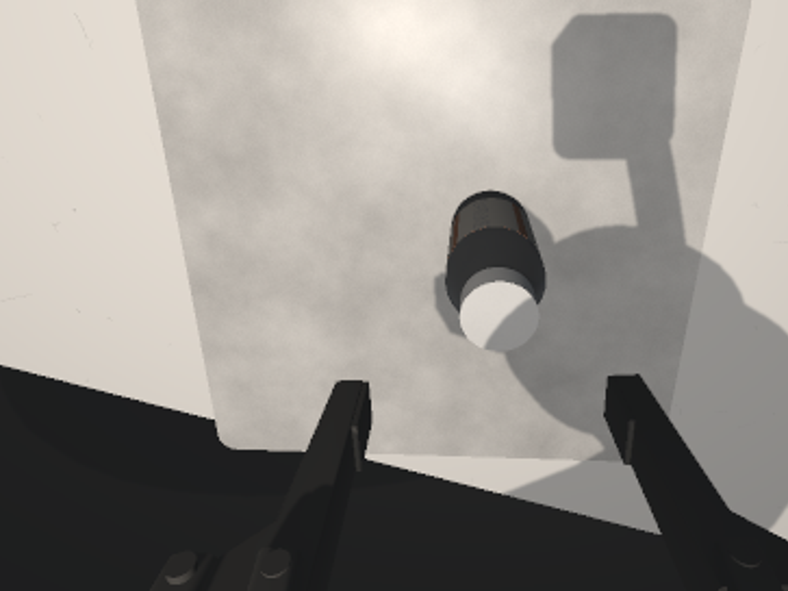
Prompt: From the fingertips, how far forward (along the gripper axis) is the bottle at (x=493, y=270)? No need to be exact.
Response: 7 centimetres

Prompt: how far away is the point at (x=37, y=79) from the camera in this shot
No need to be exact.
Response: 27 centimetres

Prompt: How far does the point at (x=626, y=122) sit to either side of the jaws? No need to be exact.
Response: right 8 centimetres

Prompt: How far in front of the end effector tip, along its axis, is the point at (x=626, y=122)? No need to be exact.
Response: 16 centimetres

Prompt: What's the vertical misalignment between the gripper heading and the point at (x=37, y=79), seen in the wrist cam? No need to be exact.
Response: up 7 centimetres

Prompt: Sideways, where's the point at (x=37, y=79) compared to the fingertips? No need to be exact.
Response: left 22 centimetres

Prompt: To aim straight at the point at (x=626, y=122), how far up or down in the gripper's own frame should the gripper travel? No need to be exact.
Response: up 5 centimetres

